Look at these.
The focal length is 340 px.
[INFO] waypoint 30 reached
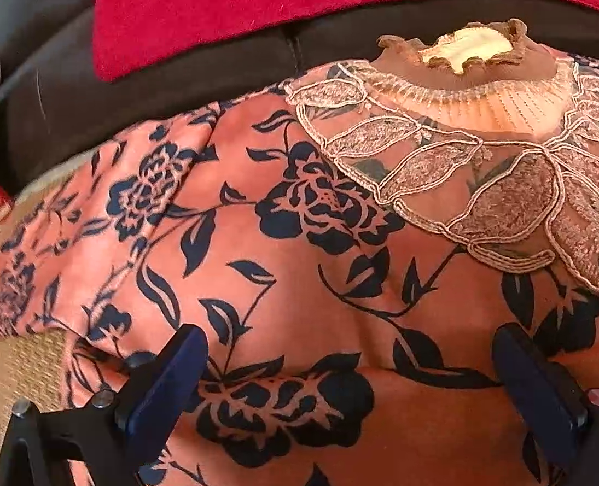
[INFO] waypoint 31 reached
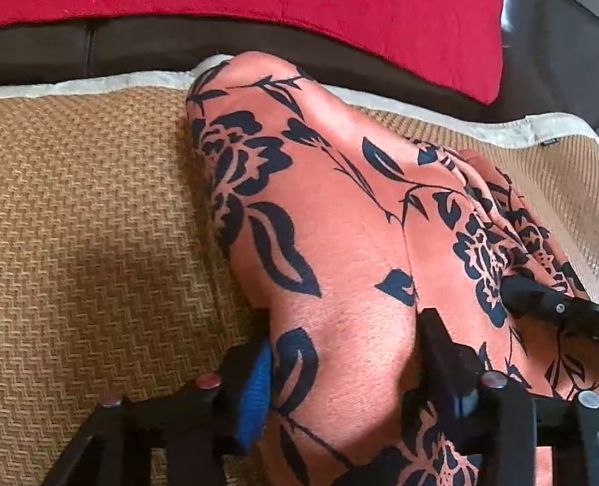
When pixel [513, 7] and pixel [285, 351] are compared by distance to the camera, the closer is pixel [285, 351].
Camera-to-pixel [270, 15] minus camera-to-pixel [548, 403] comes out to 10 inches.
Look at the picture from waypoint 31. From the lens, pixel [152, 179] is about 9 inches away.
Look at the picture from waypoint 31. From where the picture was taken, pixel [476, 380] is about 3 inches away.
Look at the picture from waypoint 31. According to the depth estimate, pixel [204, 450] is 2 inches from the camera.
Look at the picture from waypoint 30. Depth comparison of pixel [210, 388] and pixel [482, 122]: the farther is pixel [482, 122].
